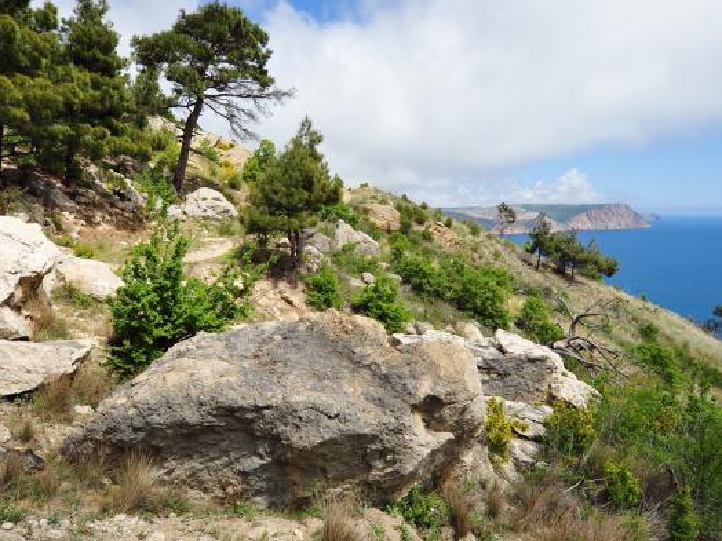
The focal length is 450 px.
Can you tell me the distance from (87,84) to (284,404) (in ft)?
46.0

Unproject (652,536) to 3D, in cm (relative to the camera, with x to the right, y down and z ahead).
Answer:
(414, 377, 621)

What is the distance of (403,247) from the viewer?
2262 centimetres

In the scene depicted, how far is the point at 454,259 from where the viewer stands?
2601cm

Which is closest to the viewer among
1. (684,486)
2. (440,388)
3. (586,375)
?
(440,388)

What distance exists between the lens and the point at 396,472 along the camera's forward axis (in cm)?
531

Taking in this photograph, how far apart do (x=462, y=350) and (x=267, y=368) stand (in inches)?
106

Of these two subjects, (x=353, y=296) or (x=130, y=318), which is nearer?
(x=130, y=318)

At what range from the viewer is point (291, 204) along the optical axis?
46.6 ft

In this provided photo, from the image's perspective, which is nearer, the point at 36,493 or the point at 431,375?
the point at 36,493

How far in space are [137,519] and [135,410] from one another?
1115 mm

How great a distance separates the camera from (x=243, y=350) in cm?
606

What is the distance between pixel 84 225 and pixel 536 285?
29448 millimetres

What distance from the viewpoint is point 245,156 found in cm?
3296

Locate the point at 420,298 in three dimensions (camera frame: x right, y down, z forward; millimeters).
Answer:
(2554, 1157, 18906)

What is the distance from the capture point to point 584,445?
7741 millimetres

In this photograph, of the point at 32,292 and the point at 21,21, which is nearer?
the point at 32,292

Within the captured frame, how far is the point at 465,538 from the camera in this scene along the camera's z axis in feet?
17.7

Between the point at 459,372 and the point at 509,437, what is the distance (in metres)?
2.46

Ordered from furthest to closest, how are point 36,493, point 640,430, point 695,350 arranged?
point 695,350 > point 640,430 > point 36,493

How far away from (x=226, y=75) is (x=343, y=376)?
18.1 m

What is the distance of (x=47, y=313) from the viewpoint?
26.4 feet

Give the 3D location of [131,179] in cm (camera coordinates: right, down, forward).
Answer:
(-1021, -407, 2086)
